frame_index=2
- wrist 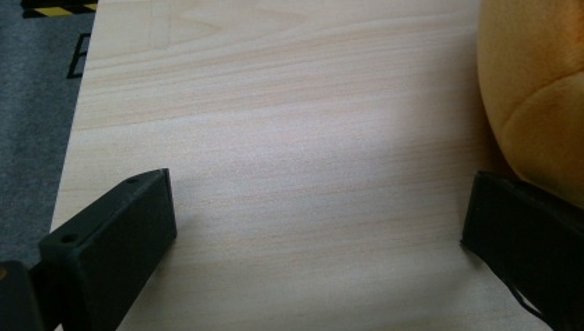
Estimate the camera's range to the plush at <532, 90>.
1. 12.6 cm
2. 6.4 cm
2
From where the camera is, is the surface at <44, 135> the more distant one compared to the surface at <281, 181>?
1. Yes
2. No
1
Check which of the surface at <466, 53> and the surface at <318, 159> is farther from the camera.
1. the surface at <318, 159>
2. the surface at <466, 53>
2
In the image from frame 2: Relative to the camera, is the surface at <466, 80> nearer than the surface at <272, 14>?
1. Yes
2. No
1
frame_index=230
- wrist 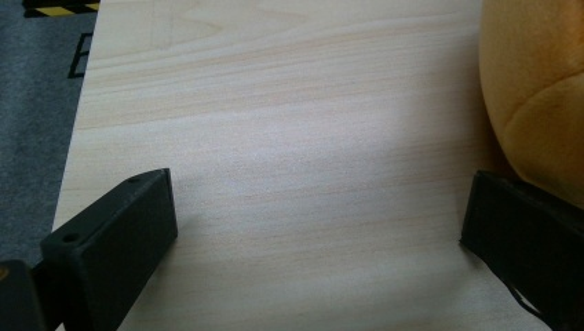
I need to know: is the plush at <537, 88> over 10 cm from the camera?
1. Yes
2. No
2
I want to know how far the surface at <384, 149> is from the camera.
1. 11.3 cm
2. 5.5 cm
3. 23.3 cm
1
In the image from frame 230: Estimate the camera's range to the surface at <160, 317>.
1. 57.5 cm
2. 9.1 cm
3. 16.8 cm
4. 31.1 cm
2
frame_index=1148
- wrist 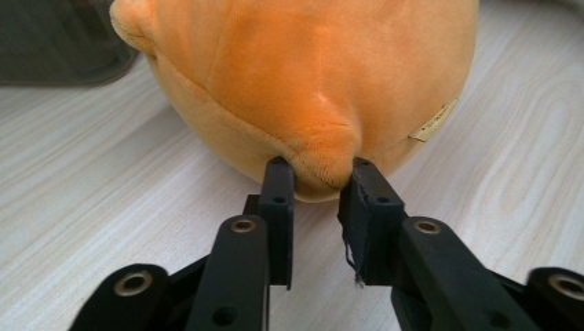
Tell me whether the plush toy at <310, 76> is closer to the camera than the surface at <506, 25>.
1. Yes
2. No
1
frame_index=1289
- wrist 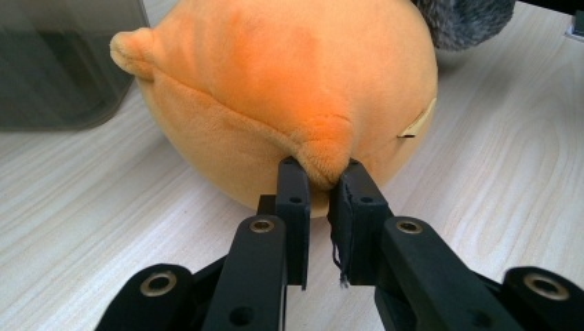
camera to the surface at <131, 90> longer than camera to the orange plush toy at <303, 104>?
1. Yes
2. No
1
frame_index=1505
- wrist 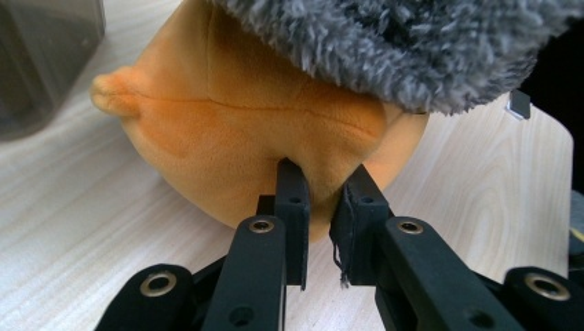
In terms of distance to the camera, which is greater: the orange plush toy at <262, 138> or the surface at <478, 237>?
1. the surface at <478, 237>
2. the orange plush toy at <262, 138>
1
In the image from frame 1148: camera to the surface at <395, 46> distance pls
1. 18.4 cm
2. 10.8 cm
2
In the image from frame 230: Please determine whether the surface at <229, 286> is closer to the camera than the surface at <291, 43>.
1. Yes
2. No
1
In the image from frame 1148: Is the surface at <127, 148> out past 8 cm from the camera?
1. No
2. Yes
2
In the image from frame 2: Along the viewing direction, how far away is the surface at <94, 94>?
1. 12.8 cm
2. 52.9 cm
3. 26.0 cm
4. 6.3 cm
1
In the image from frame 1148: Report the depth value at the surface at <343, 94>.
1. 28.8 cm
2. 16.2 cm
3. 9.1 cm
3
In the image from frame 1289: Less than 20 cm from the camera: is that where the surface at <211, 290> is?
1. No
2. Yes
2
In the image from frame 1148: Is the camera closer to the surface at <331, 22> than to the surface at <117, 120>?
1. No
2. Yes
2
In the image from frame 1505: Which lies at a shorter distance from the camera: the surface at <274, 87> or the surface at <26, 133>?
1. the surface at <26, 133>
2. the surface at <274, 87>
2
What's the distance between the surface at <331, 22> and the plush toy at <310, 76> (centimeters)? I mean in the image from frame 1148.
2.2 cm
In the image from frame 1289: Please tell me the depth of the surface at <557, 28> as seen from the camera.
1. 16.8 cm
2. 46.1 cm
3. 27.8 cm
3
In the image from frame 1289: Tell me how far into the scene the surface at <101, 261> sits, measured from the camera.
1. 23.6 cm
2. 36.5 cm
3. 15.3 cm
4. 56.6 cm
3
